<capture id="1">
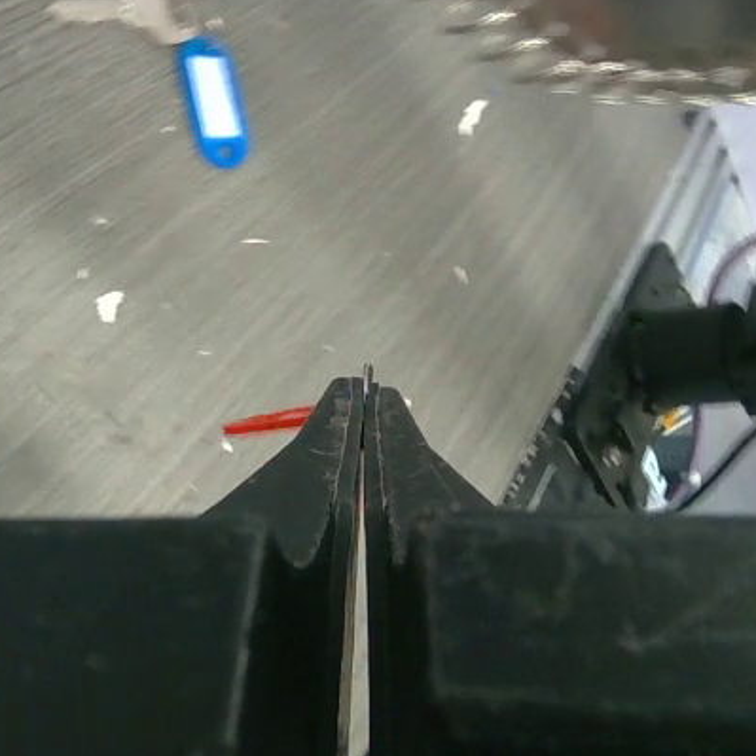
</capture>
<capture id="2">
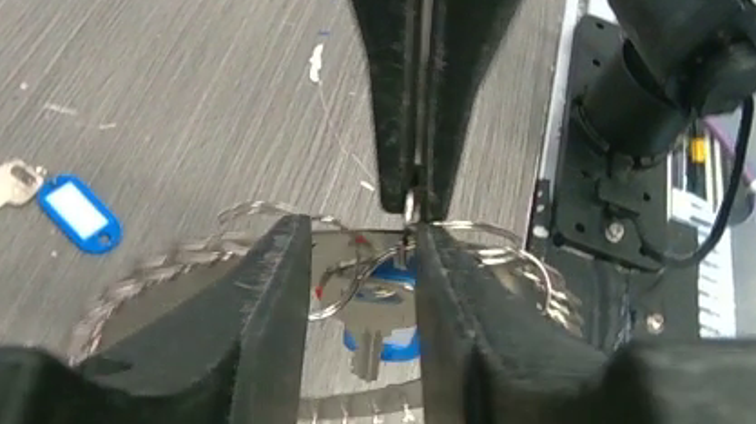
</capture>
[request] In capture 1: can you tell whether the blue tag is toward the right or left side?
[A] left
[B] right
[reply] [A]
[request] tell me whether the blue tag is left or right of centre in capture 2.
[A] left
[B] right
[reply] [A]
